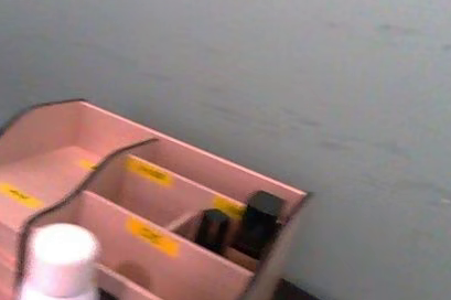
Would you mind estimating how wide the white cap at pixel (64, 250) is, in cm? Approximately 3.4 centimetres.
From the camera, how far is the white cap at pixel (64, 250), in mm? 222 millimetres from the camera.
